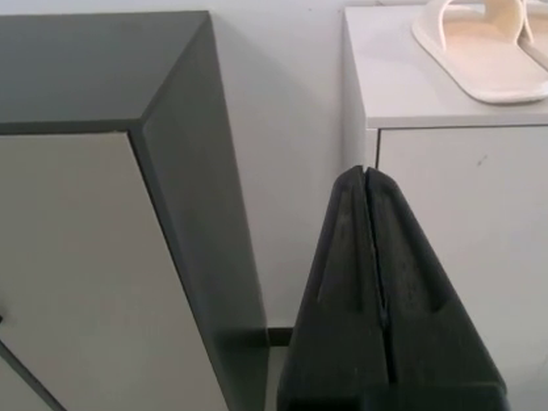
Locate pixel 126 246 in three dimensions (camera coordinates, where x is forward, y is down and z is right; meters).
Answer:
(0.437, 0.040, -0.140)

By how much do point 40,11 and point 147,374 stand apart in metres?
0.479

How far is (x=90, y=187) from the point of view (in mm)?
392

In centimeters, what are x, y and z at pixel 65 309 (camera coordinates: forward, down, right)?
(50.5, 11.5, -22.8)

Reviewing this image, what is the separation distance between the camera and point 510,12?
35.0 centimetres

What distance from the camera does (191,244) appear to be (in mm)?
475

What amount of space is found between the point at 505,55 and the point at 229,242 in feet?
1.450

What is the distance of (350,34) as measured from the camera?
431 millimetres

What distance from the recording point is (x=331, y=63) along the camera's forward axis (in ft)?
1.859

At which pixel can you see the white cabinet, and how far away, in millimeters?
(488, 260), 387 millimeters

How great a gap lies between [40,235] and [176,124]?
0.165 meters

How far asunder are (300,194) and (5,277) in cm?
40.8

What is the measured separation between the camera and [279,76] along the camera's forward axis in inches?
23.11

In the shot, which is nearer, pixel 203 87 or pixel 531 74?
pixel 531 74

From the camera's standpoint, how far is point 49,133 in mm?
366

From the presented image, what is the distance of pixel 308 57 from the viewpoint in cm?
56.5

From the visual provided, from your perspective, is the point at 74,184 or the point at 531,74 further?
the point at 74,184

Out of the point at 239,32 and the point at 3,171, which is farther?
the point at 239,32
